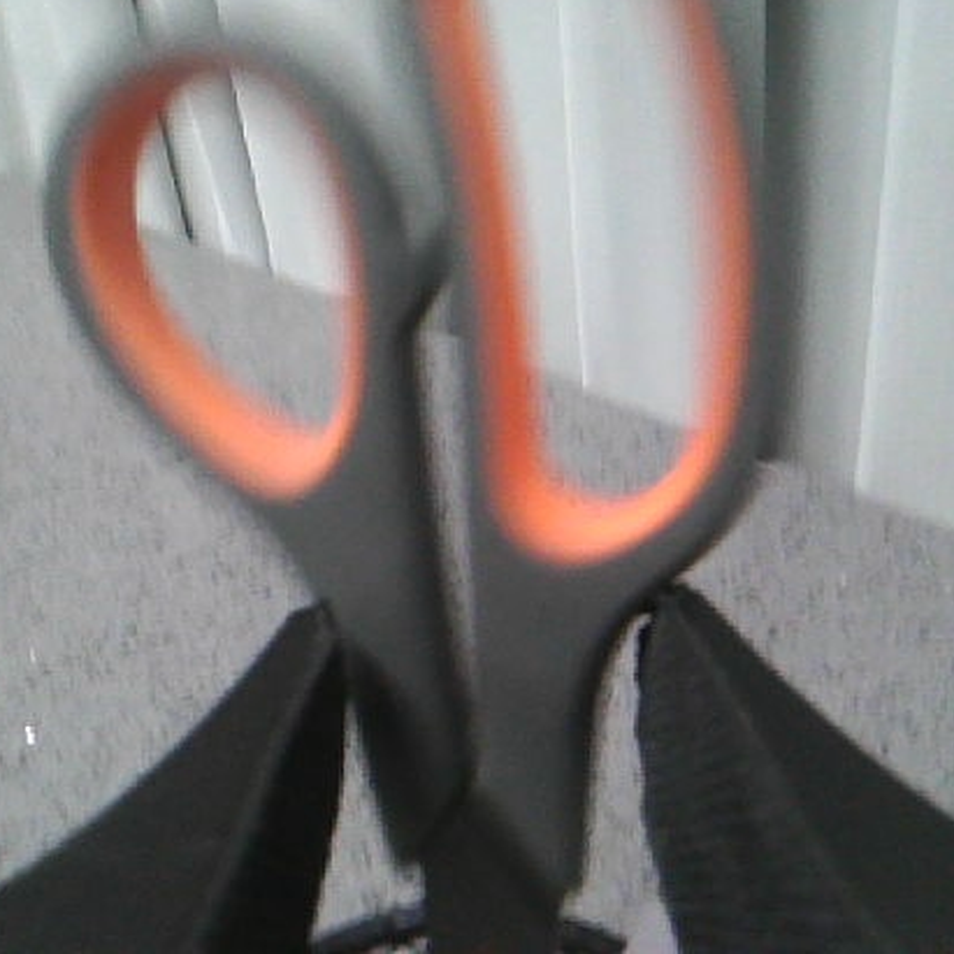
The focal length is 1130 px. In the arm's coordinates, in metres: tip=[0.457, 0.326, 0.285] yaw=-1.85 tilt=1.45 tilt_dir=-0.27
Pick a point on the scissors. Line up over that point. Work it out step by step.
Scissors: at (409, 539)
Where the gripper would land: (505, 681)
Gap right in the picture ~ -0.007 m
Gap up in the picture ~ -0.002 m
Picture right, in the arm's axes = (cos(yaw), sin(yaw)) = (cos(-1.85), sin(-1.85)) = (-0.276, -0.961)
Picture up, in the arm's axes = (-sin(yaw), cos(yaw)) = (0.961, -0.276)
Move = gap right * picture right + gap up * picture up = -0.007 * (-0.276, -0.961) + (-0.002) * (0.961, -0.276) = (0.000, 0.007) m
New position = tip + move = (0.457, 0.326) + (0.000, 0.007) = (0.457, 0.333) m
Distance to move = sqrt(0.000**2 + 0.007**2) = 0.007 m
Lined up already (within 0.02 m)? 0.007 < 0.02, so yes
